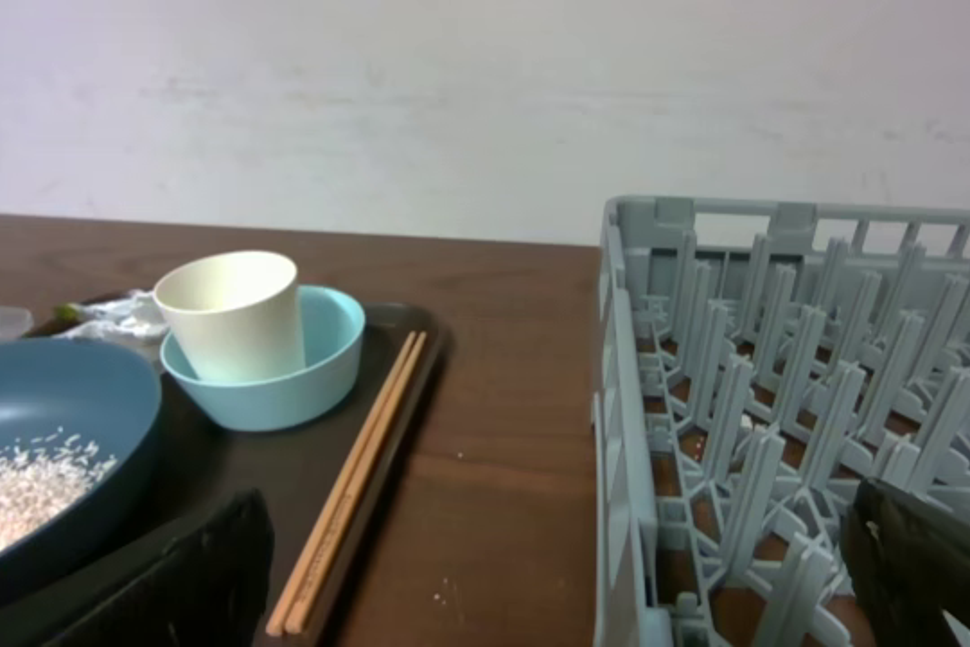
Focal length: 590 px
The gripper should line up with the black tray located at (216, 460); which way should it move sideways?
left

In this gripper-camera shot, is the white cup located at (248, 331) positioned within 0.4 meters of the fingertips, measured point to point?
yes

Is the small light-blue bowl located at (268, 405) to be moved right or left in the image to line up with the gripper, which stays still?
right

Please state whether the black tray located at (216, 460) is down or up from the white cup located at (248, 331) in the image frame.
down

If the camera-carrying gripper advances 0.5 meters, do the fingertips travel past the point even with the small light-blue bowl located at (268, 405)?
yes

